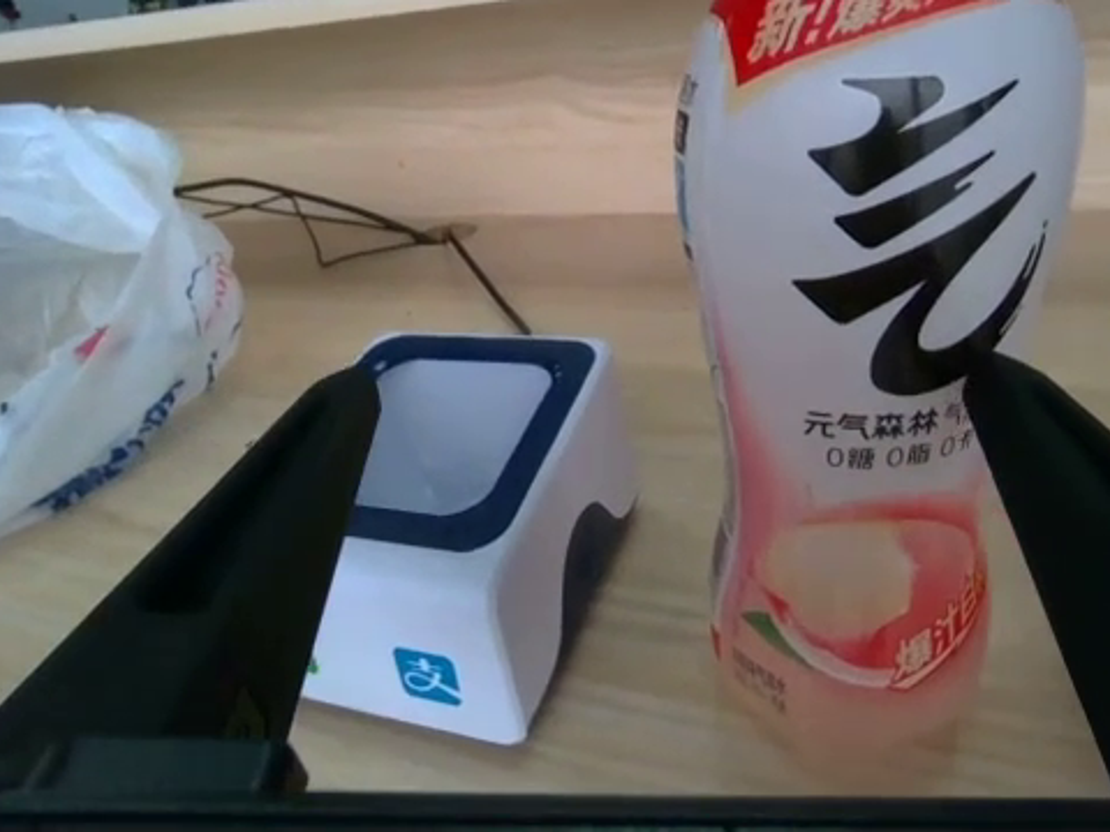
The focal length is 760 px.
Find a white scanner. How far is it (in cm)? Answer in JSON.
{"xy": [468, 532], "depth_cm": 18.6}
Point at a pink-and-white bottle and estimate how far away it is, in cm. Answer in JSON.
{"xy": [872, 347], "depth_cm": 11.7}
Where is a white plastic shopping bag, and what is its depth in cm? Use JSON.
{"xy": [31, 301], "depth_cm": 47.2}
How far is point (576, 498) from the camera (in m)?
0.22
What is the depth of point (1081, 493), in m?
0.09
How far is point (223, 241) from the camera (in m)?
0.43
